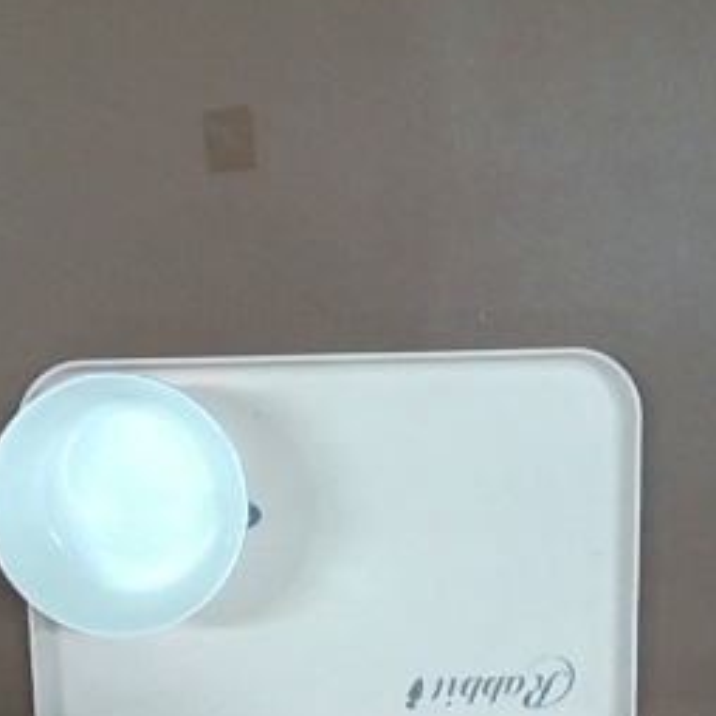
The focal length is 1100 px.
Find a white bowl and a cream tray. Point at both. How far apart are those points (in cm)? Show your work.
White bowl: at (116, 503), depth ≈ 53.2 cm
Cream tray: at (477, 542), depth ≈ 55.1 cm
Gap in the image plane ≈ 17.9 cm
Depth gap = 55.1 - 53.2 = 1.9 cm
Total distance = √(gap in the image plane² + depth gap²) = √(17.9² + 1.9²) = 18.0 cm
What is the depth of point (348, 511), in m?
0.549
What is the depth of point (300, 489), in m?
0.547
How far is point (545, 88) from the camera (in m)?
0.520
